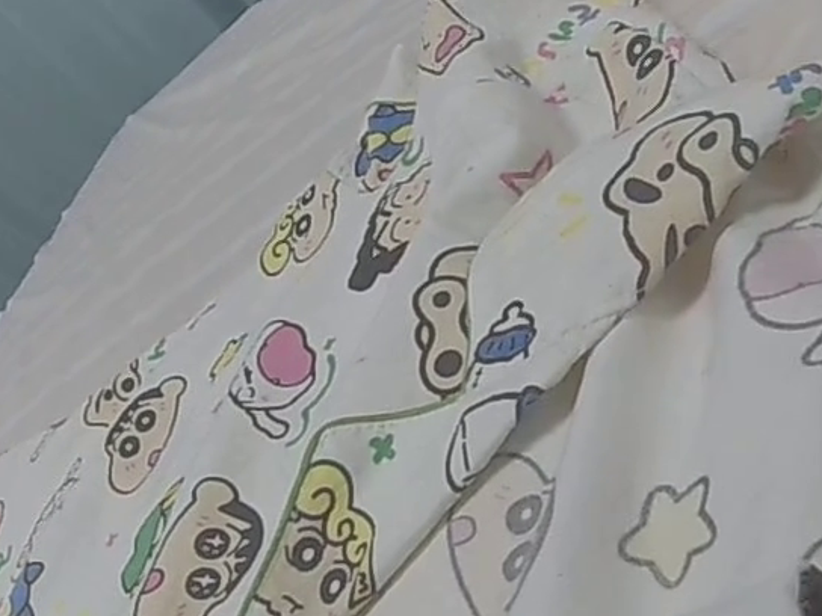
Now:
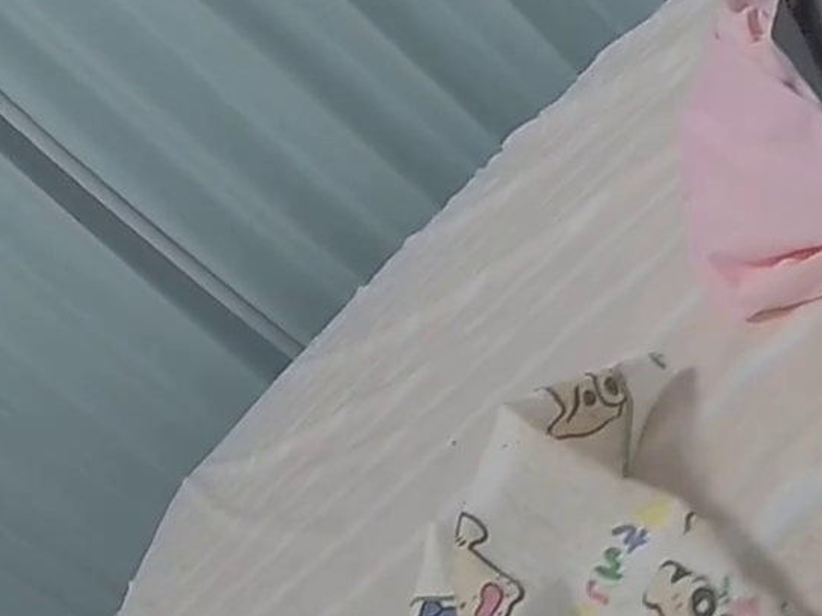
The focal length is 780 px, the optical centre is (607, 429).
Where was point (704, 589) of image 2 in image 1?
[641, 36]
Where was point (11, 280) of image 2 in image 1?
out of view
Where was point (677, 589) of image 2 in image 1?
[617, 39]
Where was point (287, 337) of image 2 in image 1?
out of view
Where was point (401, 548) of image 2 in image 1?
[360, 93]
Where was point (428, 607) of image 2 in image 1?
[383, 109]
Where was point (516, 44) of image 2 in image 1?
out of view
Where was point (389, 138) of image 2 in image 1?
out of view
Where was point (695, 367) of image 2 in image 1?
out of view
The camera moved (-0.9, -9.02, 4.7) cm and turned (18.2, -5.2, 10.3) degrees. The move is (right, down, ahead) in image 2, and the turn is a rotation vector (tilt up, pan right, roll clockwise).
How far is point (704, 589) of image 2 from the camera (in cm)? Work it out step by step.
In image 1: (641, 36)
Lens distortion: too large to triangulate
Estimated depth ≈ 20.7 cm
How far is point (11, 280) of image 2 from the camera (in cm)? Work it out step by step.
In image 1: out of view, so can't triangulate
Estimated depth ≈ 142.0 cm
